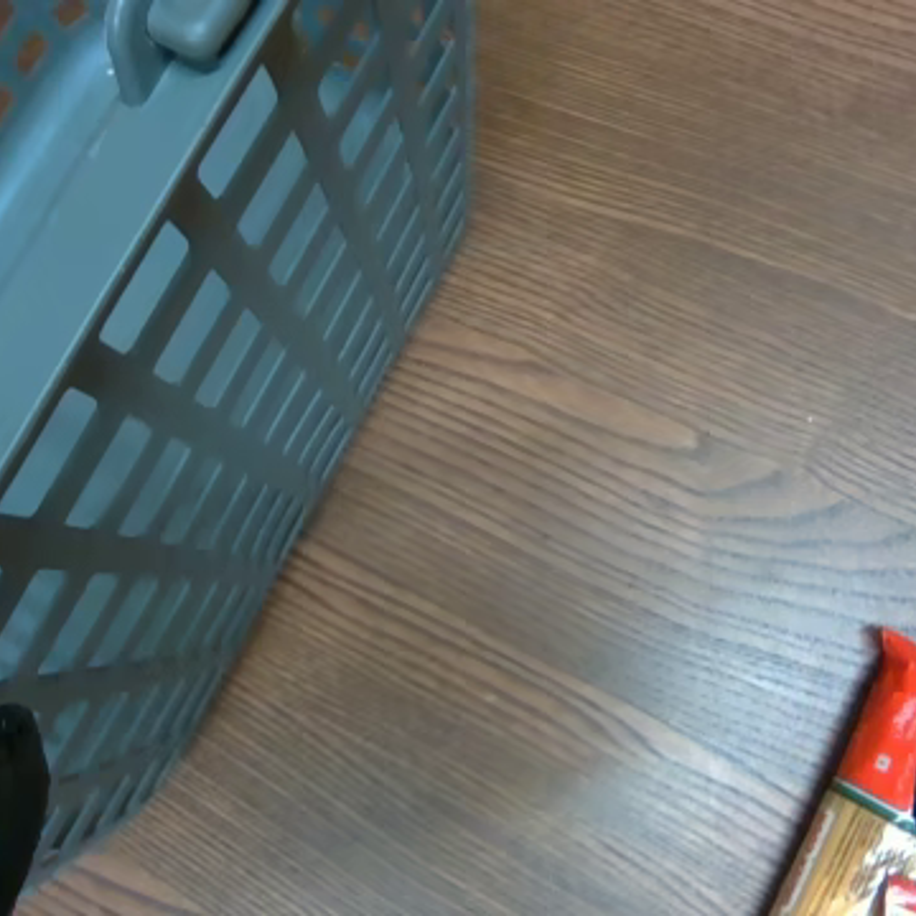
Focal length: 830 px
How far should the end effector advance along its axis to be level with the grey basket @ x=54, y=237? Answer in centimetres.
4.9 cm
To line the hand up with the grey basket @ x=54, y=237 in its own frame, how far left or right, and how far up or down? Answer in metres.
0.059 m left, 0.049 m up
